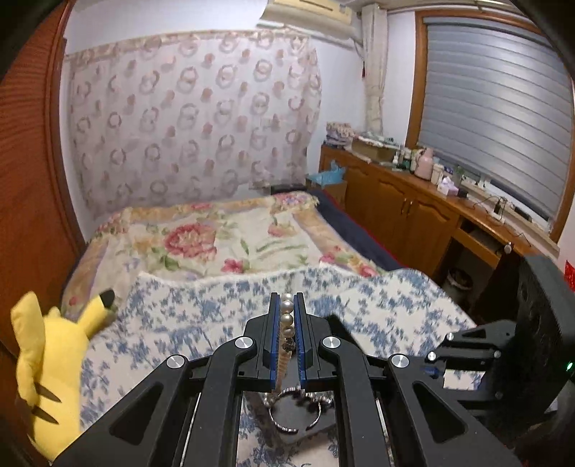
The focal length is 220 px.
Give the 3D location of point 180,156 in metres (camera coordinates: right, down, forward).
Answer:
(-0.907, -0.745, 1.613)

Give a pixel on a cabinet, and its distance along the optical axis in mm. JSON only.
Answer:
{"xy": [395, 208], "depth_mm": 1450}

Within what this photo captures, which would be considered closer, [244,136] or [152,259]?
[152,259]

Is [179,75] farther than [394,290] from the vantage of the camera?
Yes

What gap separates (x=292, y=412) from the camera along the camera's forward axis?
197 mm

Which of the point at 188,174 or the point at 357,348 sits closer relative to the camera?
the point at 357,348

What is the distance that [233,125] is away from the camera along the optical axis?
1668 millimetres

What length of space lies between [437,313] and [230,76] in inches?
79.22

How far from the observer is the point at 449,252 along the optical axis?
3.775ft

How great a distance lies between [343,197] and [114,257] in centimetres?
177.2

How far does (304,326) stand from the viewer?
0.301ft

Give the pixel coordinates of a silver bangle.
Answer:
(294,412)

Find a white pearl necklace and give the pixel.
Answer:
(286,316)

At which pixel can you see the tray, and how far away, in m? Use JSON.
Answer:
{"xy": [323, 426], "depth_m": 0.183}

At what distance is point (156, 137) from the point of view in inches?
56.05

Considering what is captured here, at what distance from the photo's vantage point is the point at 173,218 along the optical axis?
1.11 m

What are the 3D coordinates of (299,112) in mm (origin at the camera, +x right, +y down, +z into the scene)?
(116, -1224, 1795)

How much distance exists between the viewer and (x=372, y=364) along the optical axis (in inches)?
2.92

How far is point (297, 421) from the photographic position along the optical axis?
7.46 inches

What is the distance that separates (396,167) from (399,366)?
6.002 ft

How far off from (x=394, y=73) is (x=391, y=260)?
72.26 inches

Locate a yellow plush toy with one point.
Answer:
[46, 362]
